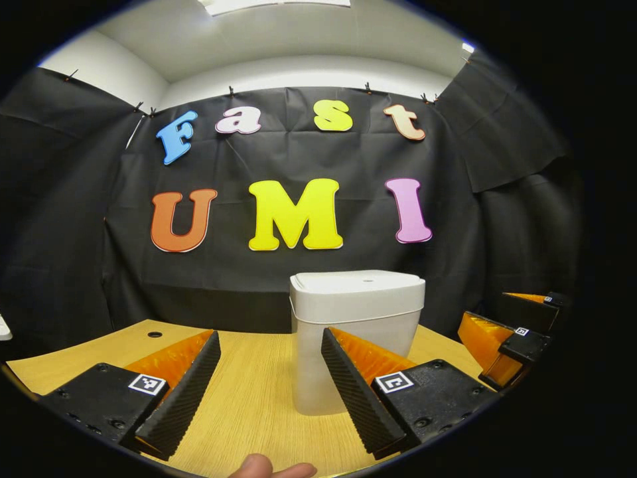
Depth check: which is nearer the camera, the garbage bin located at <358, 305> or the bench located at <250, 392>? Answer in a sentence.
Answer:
The closer one is the garbage bin.
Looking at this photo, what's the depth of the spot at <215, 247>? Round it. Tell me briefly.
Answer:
About 69 cm from the camera.
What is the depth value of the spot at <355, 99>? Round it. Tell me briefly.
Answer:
Somewhere near 86 cm.
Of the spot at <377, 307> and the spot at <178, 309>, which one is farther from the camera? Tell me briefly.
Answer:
Farther: the spot at <178, 309>
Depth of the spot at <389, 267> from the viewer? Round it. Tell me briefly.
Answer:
74 cm, roughly.
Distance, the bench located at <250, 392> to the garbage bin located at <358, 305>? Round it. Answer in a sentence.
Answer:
It comes to 32 cm.
